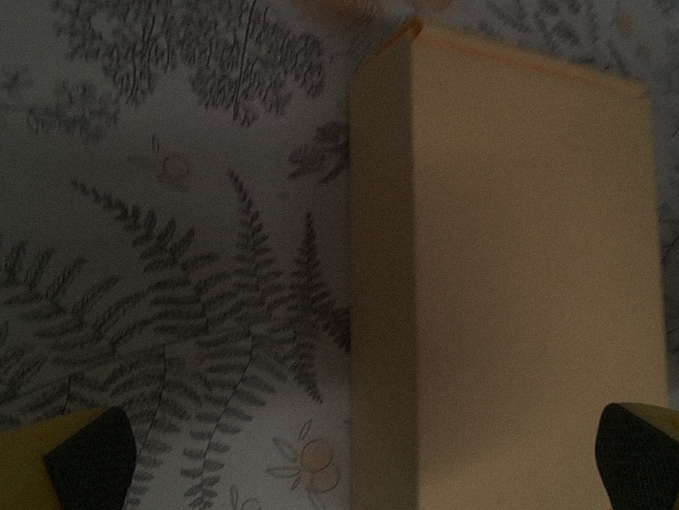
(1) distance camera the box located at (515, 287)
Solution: 143mm.
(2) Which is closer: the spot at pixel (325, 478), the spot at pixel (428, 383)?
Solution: The spot at pixel (428, 383).
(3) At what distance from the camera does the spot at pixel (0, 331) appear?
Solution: 128mm.
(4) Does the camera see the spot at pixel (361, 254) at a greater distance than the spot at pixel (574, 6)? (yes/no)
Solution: No.
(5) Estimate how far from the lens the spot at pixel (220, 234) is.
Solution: 152mm.
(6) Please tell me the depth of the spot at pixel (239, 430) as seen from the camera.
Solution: 149mm.
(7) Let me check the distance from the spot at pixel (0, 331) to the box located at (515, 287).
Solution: 139mm.
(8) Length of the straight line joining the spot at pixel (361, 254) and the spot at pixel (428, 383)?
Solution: 48mm.
